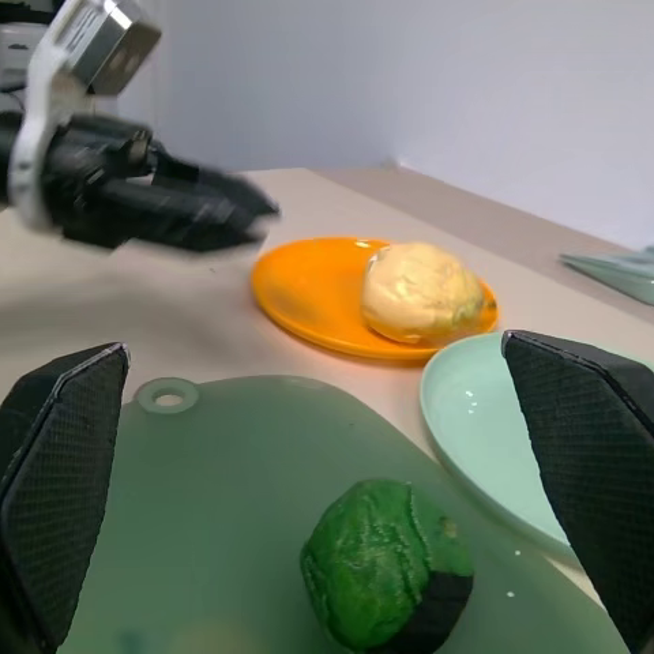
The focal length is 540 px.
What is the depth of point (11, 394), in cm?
7.2
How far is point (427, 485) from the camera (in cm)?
26.6
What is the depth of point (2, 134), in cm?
26.5
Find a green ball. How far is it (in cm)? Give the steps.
Position in the image: (386, 564)
Edges: (317, 526), (457, 620)
Apparent size = √((457 − 317)² + (620 − 526)²) = 169 px
Actual size ≈ 5.6 cm
Depth = focal length × actual size ÷ apparent size = 540 × 5.6 ÷ 169 = 17.9 cm
